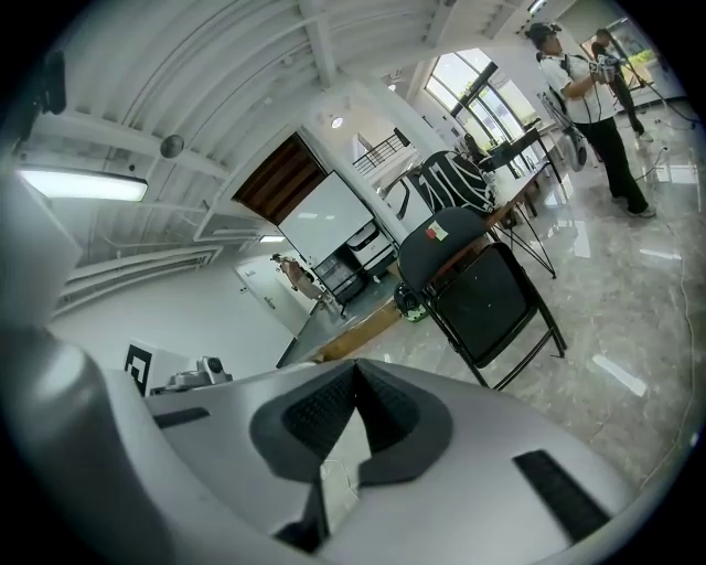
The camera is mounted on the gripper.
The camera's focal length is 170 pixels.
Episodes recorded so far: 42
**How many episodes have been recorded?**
42 episodes

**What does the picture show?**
A tilted fisheye view of a bright white room with a black folding chair, tables and a few people, seen past a grey gripper in the foreground.

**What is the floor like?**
It is a shiny grey, marble-like floor.

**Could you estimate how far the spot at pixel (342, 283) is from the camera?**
approx. 2.90 m

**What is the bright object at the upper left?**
It is a lit ceiling light.

